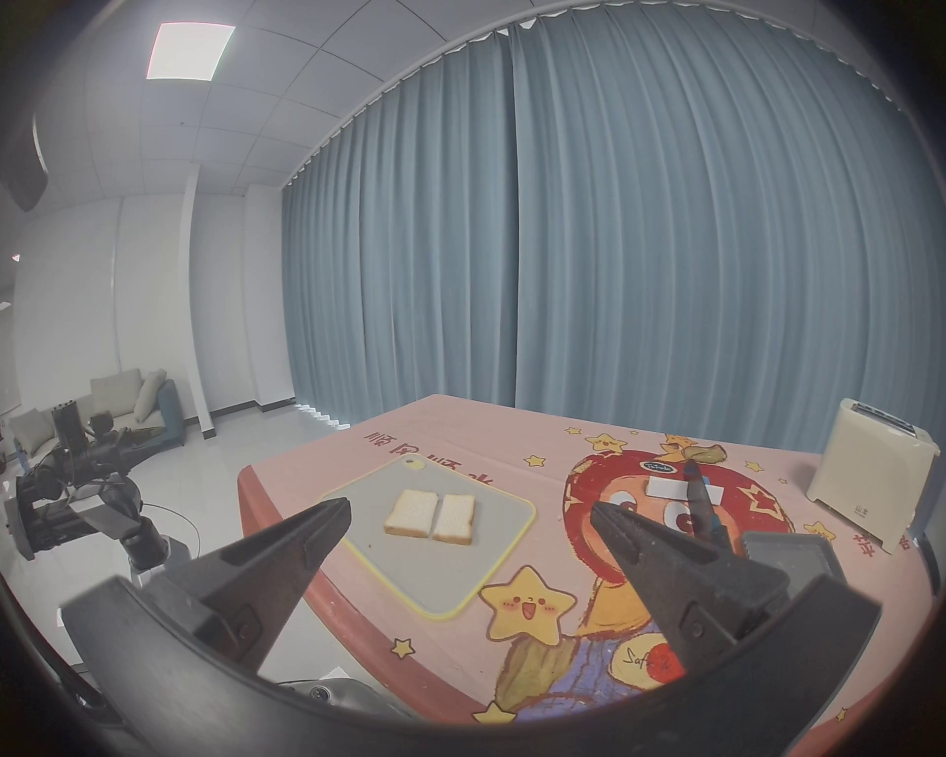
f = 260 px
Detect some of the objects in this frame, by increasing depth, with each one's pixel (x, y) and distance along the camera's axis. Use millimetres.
- gray cutting board: [437, 579]; 213 mm
- white bread slice: [454, 525]; 275 mm
- white bread slice: [412, 514]; 290 mm
- blue curtain: [400, 268]; 1522 mm

